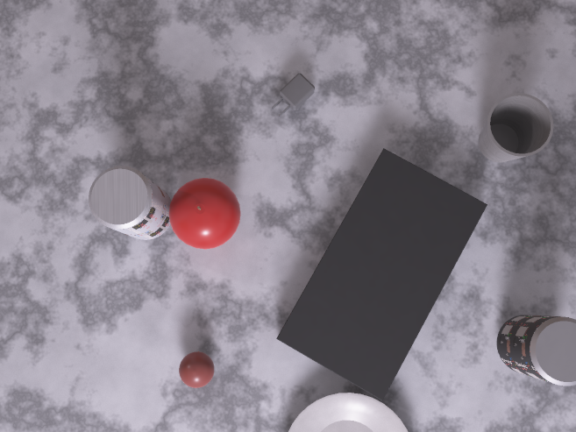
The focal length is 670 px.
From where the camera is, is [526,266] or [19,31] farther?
[19,31]

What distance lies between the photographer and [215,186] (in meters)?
0.74

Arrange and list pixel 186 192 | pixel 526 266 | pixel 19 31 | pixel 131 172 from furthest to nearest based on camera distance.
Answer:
pixel 19 31 > pixel 526 266 > pixel 186 192 > pixel 131 172

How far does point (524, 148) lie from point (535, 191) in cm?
5.7

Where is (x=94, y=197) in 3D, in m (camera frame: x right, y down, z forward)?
(-0.198, -0.019, 0.680)

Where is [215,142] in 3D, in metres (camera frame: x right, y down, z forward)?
(-0.089, -0.090, 0.810)

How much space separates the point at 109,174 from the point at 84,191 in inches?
5.45

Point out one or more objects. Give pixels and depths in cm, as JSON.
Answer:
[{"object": "can", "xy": [130, 203], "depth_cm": 67.9}, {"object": "cup", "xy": [515, 128], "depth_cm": 79.3}, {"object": "plug", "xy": [295, 93], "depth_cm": 79.7}, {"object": "box", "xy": [382, 273], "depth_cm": 75.3}]

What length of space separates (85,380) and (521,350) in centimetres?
48.4

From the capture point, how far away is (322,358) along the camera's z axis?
0.74 metres

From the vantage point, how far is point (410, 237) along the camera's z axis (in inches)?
29.83

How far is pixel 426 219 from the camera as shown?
29.92 inches

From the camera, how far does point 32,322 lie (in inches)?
30.97

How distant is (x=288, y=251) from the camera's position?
79.1 centimetres

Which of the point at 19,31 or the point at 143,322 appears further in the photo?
the point at 19,31

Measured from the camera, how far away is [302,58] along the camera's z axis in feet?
2.70

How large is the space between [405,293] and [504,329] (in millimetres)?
119

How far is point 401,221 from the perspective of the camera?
76.0 centimetres
